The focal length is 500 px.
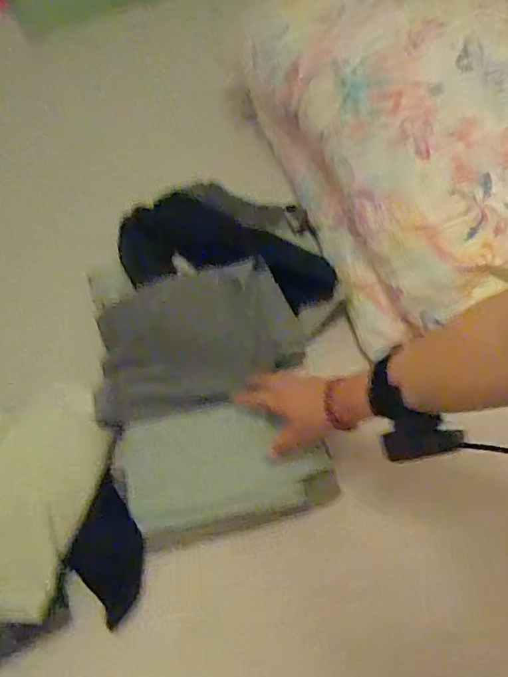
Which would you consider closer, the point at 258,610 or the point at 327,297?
the point at 258,610

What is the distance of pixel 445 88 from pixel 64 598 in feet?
2.444

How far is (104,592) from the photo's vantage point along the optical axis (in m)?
0.549

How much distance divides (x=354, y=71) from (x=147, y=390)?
505 millimetres

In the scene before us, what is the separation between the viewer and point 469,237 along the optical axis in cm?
56.0

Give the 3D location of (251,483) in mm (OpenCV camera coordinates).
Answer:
(-3, 168, 577)

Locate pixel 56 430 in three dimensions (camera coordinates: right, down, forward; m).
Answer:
(-0.243, 0.113, 0.615)

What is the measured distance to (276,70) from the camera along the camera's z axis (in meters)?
0.957

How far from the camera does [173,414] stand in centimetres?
63.1

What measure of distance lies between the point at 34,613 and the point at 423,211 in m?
0.604

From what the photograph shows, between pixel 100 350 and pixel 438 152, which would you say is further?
pixel 100 350

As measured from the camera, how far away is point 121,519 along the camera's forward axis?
1.887 feet

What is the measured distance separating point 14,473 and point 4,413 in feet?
0.264

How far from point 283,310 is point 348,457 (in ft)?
0.739

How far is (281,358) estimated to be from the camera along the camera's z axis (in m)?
0.701

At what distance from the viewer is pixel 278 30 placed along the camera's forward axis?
86.0cm

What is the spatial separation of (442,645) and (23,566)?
45.5 cm

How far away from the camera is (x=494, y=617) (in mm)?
538

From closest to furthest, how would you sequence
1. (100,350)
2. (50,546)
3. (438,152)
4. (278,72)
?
(50,546) < (438,152) < (100,350) < (278,72)

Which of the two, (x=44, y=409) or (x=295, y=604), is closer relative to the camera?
(x=295, y=604)

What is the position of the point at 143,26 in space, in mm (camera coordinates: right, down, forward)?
(-176, -499, 800)

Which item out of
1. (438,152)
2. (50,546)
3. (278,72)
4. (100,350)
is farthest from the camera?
(278,72)

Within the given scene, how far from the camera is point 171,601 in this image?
0.562 meters
